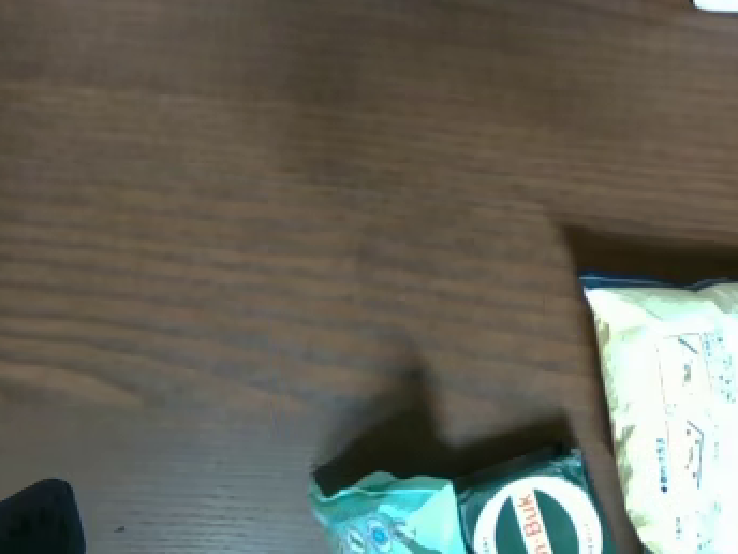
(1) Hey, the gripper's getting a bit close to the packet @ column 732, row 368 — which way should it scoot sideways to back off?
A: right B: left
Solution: B
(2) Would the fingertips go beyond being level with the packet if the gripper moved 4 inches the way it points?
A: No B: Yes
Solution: A
